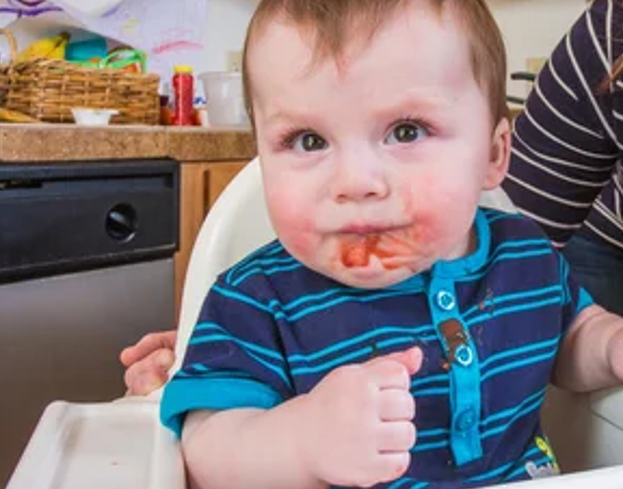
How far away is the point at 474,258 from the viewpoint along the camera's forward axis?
0.75 metres

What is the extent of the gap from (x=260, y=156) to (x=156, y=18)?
2132mm

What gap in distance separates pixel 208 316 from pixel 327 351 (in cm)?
10

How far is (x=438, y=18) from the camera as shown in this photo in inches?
25.4

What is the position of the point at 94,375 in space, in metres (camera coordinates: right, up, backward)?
(-0.36, -0.22, -1.62)

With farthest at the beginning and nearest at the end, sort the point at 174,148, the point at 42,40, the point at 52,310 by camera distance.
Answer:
the point at 42,40 → the point at 174,148 → the point at 52,310

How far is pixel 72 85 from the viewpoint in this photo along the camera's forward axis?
79.6 inches

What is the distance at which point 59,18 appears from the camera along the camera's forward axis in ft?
7.80

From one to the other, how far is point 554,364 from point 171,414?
1.15 feet

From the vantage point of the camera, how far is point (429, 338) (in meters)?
0.70

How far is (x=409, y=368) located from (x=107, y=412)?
0.96 feet

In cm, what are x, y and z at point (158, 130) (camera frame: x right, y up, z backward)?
(-28, 22, -182)

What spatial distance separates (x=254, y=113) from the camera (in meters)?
0.68

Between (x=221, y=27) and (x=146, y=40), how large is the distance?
338 millimetres

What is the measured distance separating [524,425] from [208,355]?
27 cm

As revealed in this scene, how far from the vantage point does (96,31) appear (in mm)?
2442

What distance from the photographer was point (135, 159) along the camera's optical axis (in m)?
1.76

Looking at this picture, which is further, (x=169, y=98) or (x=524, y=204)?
(x=169, y=98)

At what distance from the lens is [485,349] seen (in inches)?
28.6

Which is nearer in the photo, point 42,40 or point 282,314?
point 282,314

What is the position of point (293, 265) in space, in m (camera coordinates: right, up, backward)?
(-0.01, -0.02, -0.73)

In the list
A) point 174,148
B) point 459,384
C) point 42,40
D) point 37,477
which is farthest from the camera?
point 42,40

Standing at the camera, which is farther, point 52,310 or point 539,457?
point 52,310
